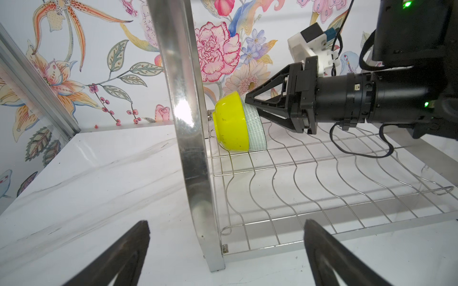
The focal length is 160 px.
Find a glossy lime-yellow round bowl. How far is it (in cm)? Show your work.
Position in the image: (231, 129)
Edge pixels: (214, 126), (245, 120)
Size in pixels = √((245 - 214)² + (126 - 120)²) = 32 px
True size ≈ 5.6 cm
Depth = focal length · true size / size in pixels = 160 · 5.6 / 32 = 28.0 cm
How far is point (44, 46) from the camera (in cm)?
37.0
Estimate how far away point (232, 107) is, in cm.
26.9
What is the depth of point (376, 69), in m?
0.18
